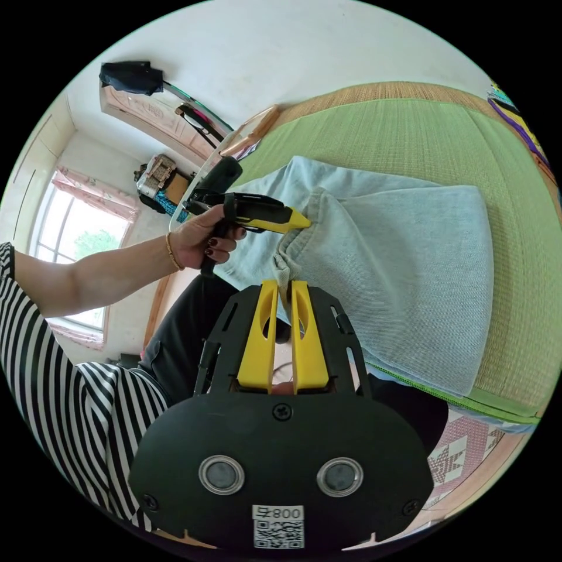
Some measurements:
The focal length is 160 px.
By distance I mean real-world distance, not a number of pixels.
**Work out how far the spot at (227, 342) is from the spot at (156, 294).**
439.4 cm

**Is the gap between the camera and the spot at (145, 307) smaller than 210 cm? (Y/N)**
N

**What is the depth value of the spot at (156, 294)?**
325.5 cm

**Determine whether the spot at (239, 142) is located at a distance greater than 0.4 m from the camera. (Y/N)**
Y

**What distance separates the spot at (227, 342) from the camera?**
7.3 cm

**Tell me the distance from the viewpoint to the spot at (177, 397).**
29.0 cm

